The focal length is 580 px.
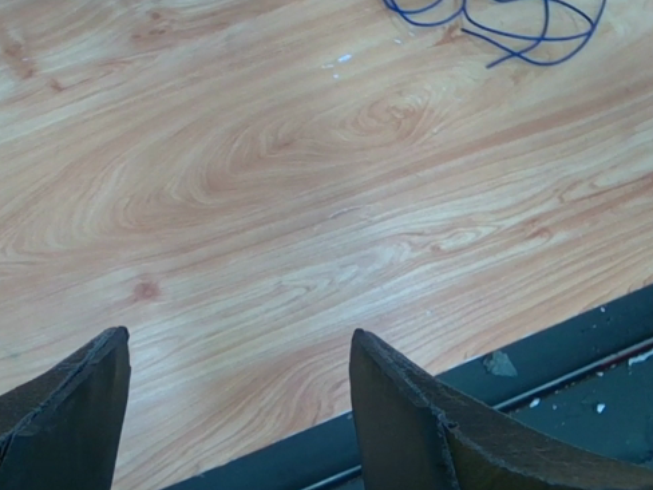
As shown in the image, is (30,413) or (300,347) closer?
(30,413)

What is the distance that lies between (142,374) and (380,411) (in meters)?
0.259

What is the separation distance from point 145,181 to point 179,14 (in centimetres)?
11.3

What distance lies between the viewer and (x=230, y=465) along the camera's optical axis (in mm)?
345

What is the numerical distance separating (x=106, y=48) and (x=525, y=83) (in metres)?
0.278

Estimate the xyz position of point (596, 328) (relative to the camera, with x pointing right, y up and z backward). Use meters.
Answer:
(0.174, -0.056, -0.404)

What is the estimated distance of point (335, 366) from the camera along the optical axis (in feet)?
1.193

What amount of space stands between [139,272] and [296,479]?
0.162 m

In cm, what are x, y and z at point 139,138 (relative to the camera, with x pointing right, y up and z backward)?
(-11.9, 6.7, -35.6)

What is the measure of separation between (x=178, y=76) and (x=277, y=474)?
259mm

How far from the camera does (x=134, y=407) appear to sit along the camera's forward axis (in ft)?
1.099

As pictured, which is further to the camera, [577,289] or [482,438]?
[577,289]

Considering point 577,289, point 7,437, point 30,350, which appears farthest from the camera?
point 577,289

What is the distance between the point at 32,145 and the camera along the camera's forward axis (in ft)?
1.119

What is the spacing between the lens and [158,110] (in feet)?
1.182

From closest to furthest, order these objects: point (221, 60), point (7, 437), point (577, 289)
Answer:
1. point (7, 437)
2. point (221, 60)
3. point (577, 289)

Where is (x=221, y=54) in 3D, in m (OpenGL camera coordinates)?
(-0.069, 0.123, -0.373)

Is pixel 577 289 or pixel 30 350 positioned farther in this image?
pixel 577 289

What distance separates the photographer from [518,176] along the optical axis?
1.325 ft

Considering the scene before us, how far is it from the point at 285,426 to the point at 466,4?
0.994 feet

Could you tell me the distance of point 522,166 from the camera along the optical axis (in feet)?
1.330

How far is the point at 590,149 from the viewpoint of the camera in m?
0.417

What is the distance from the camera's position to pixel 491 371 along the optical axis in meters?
0.389
